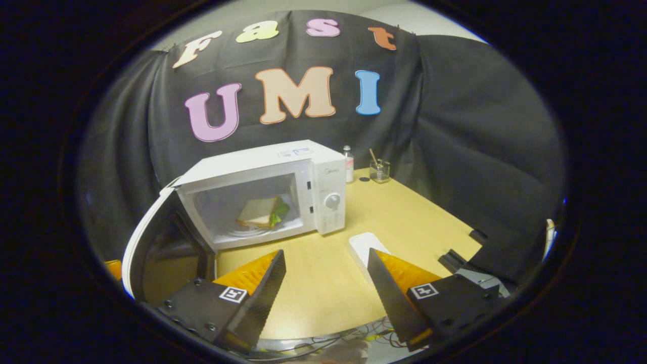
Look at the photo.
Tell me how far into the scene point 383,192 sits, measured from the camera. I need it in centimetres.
67.4 cm
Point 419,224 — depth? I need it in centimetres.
46.2 cm
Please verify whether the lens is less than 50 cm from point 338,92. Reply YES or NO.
NO
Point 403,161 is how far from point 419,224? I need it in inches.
26.2 in
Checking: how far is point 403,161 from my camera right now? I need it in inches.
39.0 in
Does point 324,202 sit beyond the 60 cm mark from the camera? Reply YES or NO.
NO
